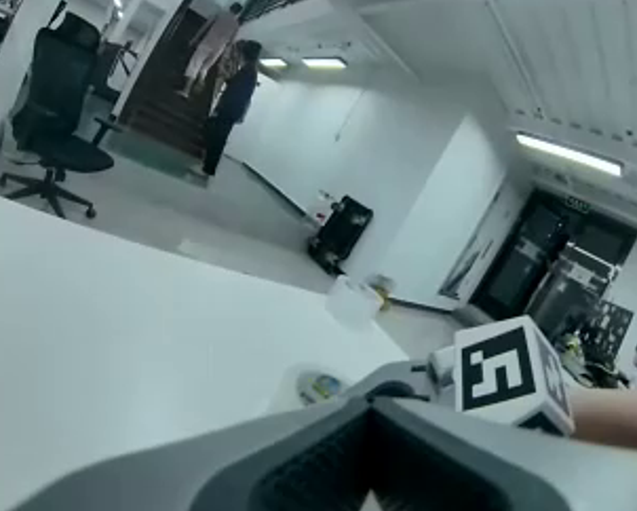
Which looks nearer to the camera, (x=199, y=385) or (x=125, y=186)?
(x=199, y=385)

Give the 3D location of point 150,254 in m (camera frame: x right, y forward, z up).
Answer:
(-0.264, 0.486, 0.000)

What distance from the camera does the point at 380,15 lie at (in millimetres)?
2787

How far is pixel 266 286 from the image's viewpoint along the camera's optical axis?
59.3 centimetres

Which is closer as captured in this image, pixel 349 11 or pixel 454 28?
pixel 454 28

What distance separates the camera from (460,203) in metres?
3.520

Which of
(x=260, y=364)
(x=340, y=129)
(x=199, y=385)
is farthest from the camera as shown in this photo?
(x=340, y=129)

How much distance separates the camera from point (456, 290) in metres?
4.352

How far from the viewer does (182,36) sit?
489.0 cm

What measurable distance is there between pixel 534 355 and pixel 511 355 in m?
0.014

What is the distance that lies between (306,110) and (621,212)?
4874 mm

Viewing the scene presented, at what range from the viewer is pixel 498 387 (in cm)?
16.0

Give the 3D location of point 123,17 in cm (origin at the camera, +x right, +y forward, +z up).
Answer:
(-421.1, 525.3, 475.2)

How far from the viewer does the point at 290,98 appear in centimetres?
547.8

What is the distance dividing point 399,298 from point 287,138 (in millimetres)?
3262

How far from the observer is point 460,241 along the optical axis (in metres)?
3.858

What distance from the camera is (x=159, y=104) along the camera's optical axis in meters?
4.548

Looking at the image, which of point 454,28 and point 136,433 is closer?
point 136,433

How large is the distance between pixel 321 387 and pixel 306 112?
17.326ft

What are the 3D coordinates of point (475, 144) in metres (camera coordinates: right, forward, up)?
(1.749, 3.179, 1.264)

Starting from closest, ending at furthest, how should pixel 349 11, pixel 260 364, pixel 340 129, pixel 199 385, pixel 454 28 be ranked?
pixel 199 385
pixel 260 364
pixel 454 28
pixel 349 11
pixel 340 129

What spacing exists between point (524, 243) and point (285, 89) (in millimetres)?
5011

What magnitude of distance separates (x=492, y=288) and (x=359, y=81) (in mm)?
3681
